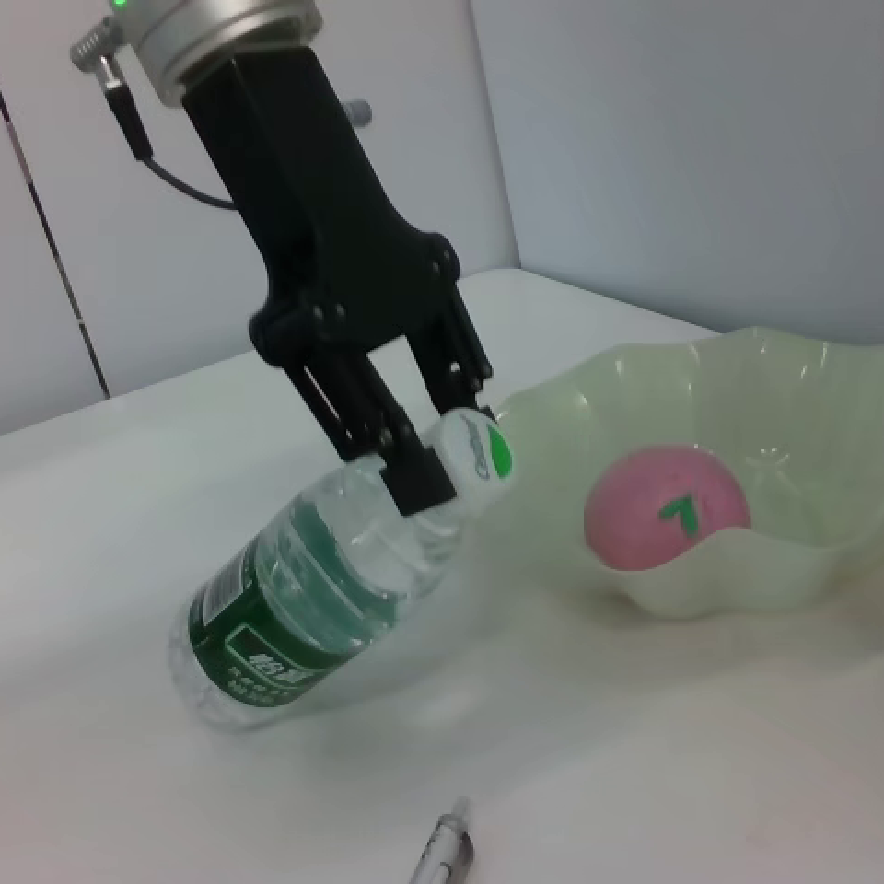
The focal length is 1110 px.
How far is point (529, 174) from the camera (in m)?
0.908
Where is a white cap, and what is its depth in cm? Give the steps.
Pixel: (468, 441)
Edges: (451, 413), (496, 500)
Size in pixels = √((496 - 451)² + (500 - 413)²) = 98 px
Physical size ≈ 3.3 cm
Depth = focal length × physical size / size in pixels = 1110 × 3.3 / 98 = 37.4 cm
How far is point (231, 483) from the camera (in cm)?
68.6
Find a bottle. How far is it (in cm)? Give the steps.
Pixel: (341, 566)
Edges: (290, 506), (396, 623)
Size in pixels = √((396 - 290)² + (623 - 506)²) = 158 px
Physical size ≈ 5.6 cm
Depth = focal length × physical size / size in pixels = 1110 × 5.6 / 158 = 39.3 cm
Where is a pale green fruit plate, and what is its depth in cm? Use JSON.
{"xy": [820, 424], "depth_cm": 54.2}
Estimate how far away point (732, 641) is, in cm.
44.4
